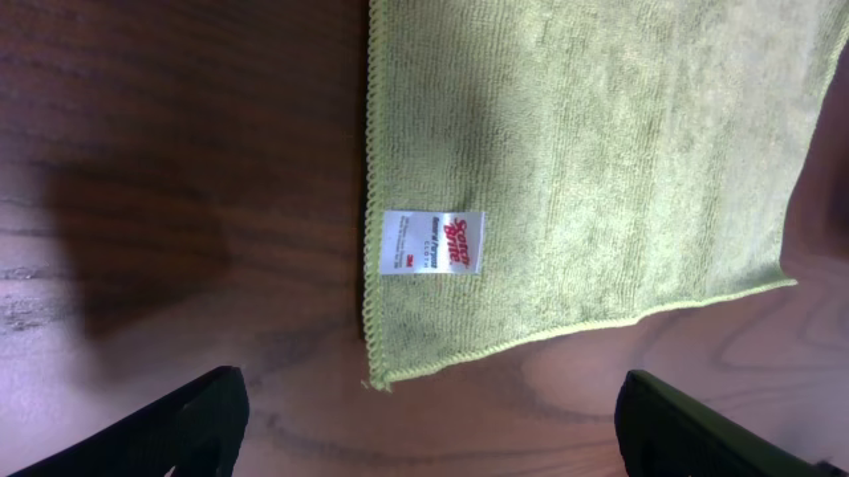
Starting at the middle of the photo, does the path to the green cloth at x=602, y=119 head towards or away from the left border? away from
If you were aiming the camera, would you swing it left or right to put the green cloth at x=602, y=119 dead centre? right
